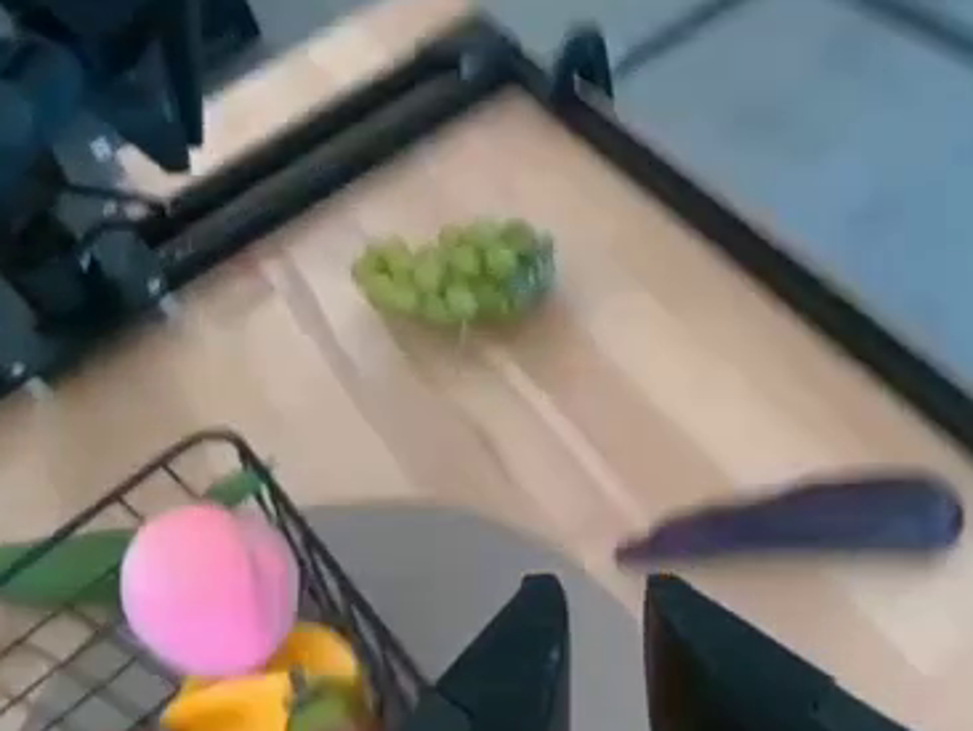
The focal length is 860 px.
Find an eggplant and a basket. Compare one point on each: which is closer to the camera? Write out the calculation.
Eggplant: pixel (801, 517), depth ≈ 41.6 cm
Basket: pixel (19, 671), depth ≈ 49.2 cm
Depths: 41.6 < 49.2
Closer: eggplant
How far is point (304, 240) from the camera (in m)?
0.630
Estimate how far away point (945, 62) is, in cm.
179.4
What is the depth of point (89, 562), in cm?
47.9
